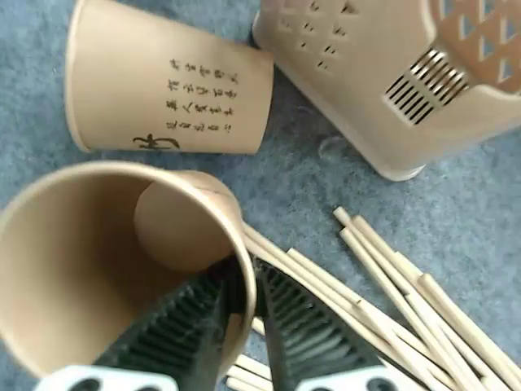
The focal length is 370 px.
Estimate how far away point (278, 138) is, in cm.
22.5
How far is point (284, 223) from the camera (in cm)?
21.8
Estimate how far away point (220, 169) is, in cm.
21.8
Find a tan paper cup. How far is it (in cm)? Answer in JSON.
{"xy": [155, 83], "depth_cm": 15.7}
